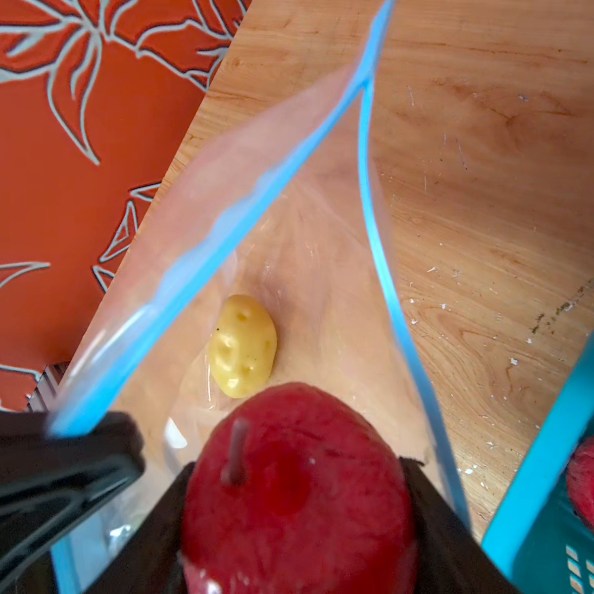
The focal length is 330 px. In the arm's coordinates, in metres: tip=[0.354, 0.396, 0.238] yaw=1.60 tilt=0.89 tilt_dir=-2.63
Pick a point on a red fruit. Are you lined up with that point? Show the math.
Red fruit: pixel (288, 463)
Where the gripper would land if it went straight down: (297, 476)
Offset right in the image ≈ 0.009 m (measured in the arm's xy plane; from this camera angle, the point appears left of the landing spot)
Offset up in the image ≈ 0.007 m
Image right, in the arm's axes = (cos(yaw), sin(yaw)) = (cos(1.60), sin(1.60)) = (-0.029, 1.000)
Image up, in the arm's axes = (-sin(yaw), cos(yaw)) = (-1.000, -0.029)
Move = offset right * image right + offset up * image up = 0.009 * (-0.029, 1.000) + 0.007 * (-1.000, -0.029) = (-0.007, 0.009) m
Target = tip + move = (0.354, 0.396) + (-0.007, 0.009) = (0.347, 0.405) m
Distance to move = sqrt((-0.007)^2 + 0.009^2) = 0.011 m
Lined up (within 0.02 m)? 0.011 < 0.02, so yes
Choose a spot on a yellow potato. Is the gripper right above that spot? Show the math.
Yellow potato: pixel (243, 344)
Where the gripper would land if it went straight down: (297, 476)
Offset right in the image ≈ -0.159 m
Offset up in the image ≈ 0.067 m
Image right, in the arm's axes = (cos(yaw), sin(yaw)) = (cos(1.60), sin(1.60)) = (-0.029, 1.000)
Image up, in the arm's axes = (-sin(yaw), cos(yaw)) = (-1.000, -0.029)
Move = offset right * image right + offset up * image up = -0.159 * (-0.029, 1.000) + 0.067 * (-1.000, -0.029) = (-0.062, -0.161) m
Target = tip + move = (0.354, 0.396) + (-0.062, -0.161) = (0.292, 0.235) m
Distance to move = sqrt((-0.062)^2 + (-0.161)^2) = 0.173 m
Lined up (within 0.02 m)? 0.173 >= 0.02, so no
